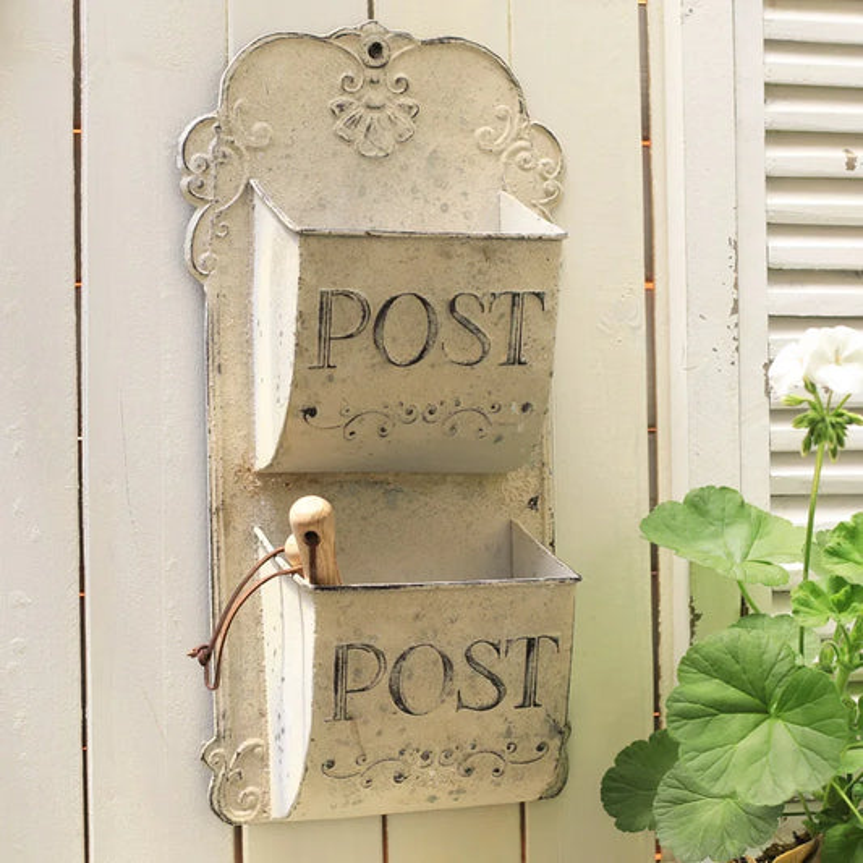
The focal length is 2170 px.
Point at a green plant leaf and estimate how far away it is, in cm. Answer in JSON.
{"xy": [756, 718], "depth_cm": 124.3}
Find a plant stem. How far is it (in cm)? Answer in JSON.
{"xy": [810, 522], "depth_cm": 128.5}
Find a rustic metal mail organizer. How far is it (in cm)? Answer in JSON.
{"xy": [382, 423], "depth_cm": 129.2}
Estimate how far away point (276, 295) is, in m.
1.30
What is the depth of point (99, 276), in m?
1.34
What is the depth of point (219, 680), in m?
1.33
